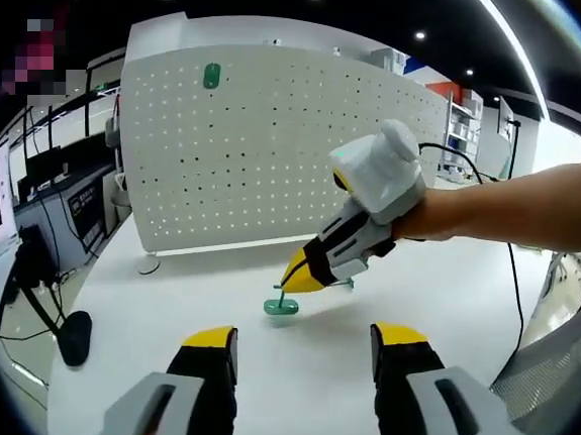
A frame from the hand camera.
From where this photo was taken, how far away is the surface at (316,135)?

approximately 359 millimeters

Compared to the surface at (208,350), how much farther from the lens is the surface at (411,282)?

approximately 249 millimeters

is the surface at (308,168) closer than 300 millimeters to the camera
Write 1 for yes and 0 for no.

0

